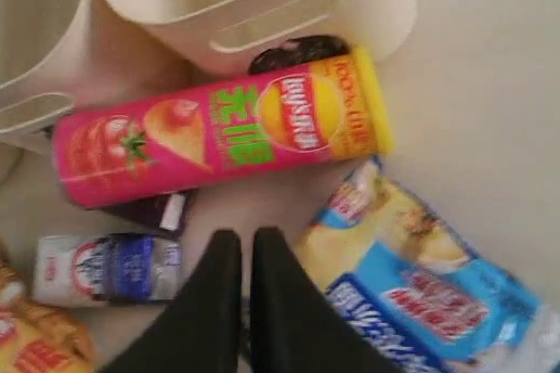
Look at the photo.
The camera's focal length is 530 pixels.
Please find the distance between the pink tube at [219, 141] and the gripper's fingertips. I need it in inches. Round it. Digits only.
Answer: 8
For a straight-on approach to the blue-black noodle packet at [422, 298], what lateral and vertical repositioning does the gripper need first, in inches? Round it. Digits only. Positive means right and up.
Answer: (4, -4)
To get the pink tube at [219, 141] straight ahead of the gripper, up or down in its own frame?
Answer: down
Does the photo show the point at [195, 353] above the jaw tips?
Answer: no
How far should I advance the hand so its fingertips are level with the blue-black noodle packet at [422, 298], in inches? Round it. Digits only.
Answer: 5
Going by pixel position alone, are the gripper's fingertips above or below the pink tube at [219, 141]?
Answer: below
